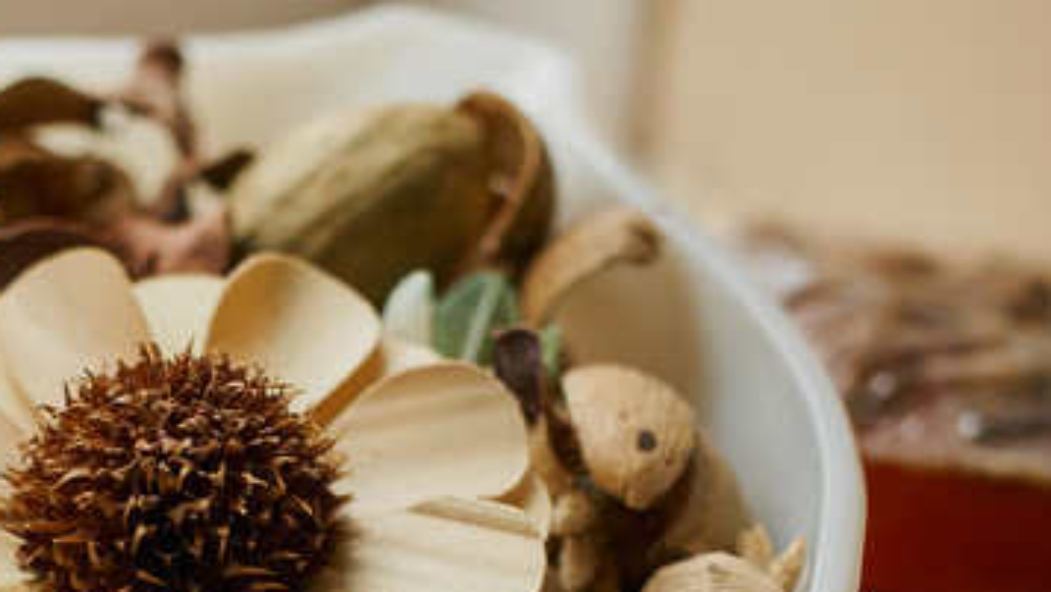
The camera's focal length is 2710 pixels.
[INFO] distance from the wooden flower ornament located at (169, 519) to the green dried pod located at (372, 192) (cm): 8
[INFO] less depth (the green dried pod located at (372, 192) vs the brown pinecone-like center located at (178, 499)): brown pinecone-like center
